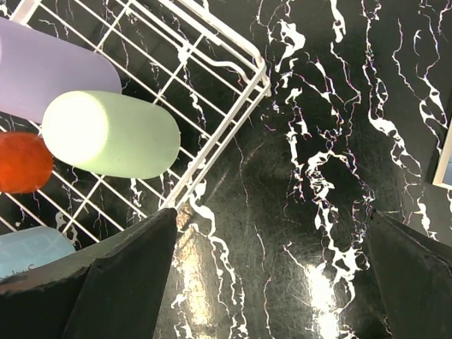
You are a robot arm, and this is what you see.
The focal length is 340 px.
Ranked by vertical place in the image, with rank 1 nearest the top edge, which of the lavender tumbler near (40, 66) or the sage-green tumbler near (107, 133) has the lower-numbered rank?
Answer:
the lavender tumbler
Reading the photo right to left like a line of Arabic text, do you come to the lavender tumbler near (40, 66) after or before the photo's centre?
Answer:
after
